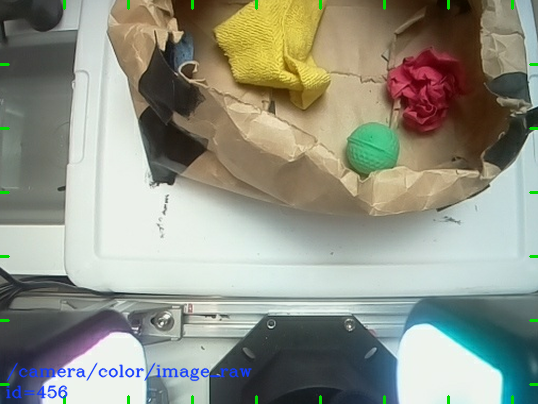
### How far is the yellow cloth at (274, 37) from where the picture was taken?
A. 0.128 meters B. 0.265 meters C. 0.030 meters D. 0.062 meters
B.

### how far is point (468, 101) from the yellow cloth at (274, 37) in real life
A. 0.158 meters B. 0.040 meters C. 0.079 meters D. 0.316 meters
A.

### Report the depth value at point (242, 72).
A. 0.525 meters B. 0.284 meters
B.

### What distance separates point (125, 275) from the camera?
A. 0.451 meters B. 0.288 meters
B.

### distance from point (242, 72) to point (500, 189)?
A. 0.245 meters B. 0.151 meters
A.

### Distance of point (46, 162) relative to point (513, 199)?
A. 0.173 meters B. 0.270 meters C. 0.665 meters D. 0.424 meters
D.

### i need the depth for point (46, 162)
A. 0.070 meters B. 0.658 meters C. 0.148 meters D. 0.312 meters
D.

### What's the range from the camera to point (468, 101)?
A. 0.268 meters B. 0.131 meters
A.

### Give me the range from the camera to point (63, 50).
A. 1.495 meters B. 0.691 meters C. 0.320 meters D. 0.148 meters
C.

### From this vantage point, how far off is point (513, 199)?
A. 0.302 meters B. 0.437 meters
A.

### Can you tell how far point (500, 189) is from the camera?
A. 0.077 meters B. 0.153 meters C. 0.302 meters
C.

